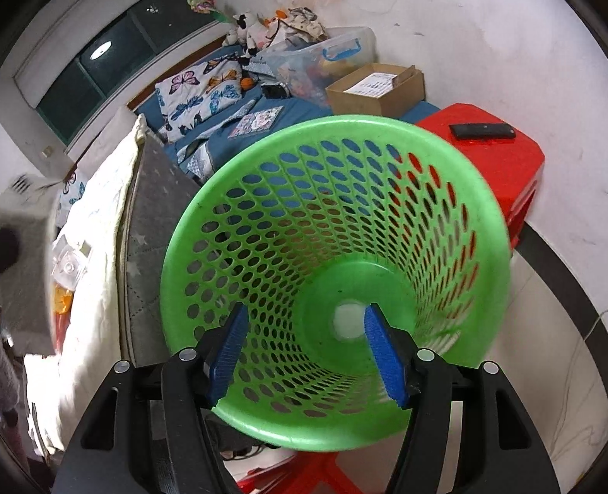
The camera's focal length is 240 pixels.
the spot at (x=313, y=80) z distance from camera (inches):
26
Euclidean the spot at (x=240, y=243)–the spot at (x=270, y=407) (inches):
8
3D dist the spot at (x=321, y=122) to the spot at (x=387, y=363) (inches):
9
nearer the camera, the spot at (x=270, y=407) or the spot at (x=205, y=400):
spot at (x=205, y=400)
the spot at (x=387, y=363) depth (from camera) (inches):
3
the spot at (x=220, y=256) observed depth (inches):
10
